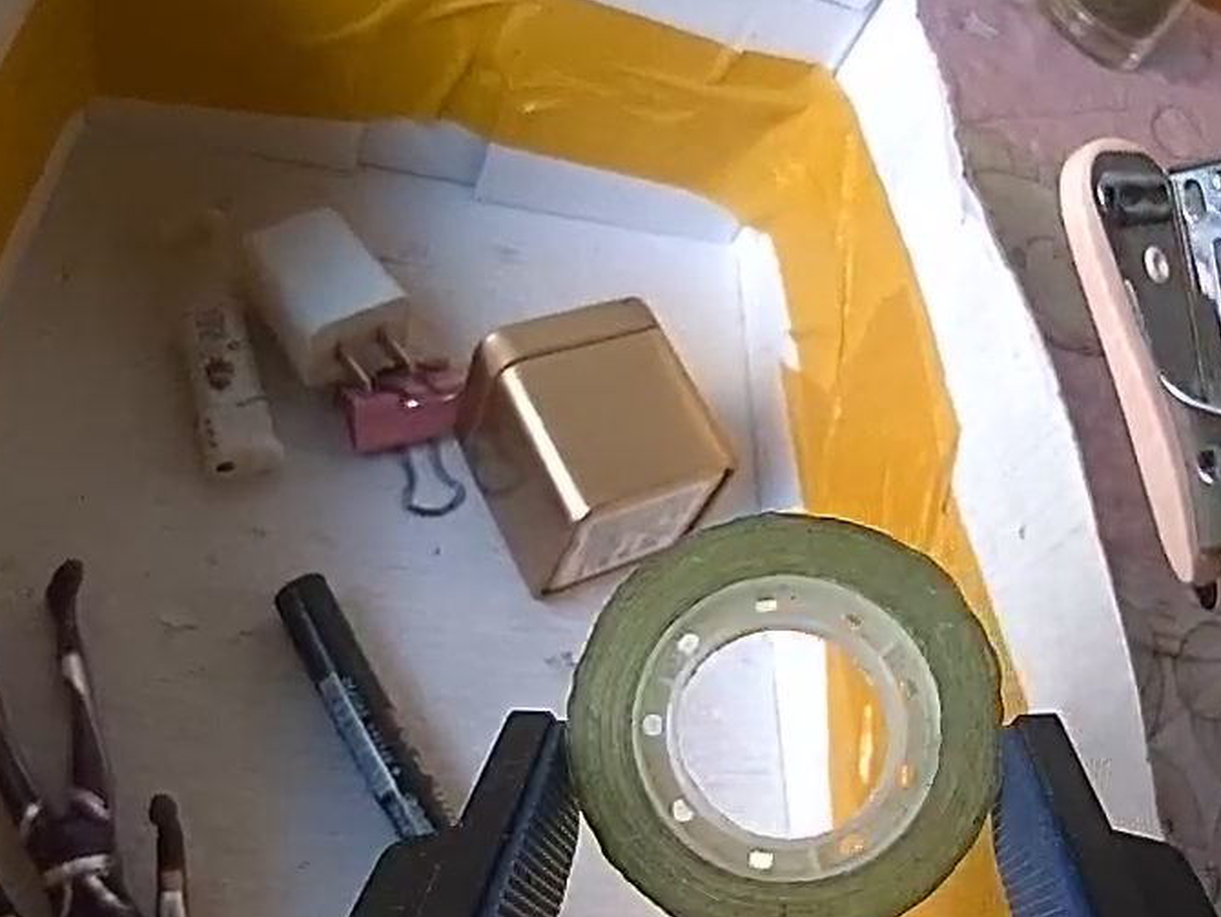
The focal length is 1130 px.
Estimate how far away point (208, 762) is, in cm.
21.4
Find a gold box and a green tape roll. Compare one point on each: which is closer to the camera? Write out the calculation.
Gold box: pixel (593, 447), depth ≈ 24.6 cm
Green tape roll: pixel (826, 578), depth ≈ 12.5 cm
Comparison: 12.5 < 24.6
Closer to the camera: green tape roll
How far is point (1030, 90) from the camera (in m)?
0.51
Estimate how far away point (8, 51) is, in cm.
20.5
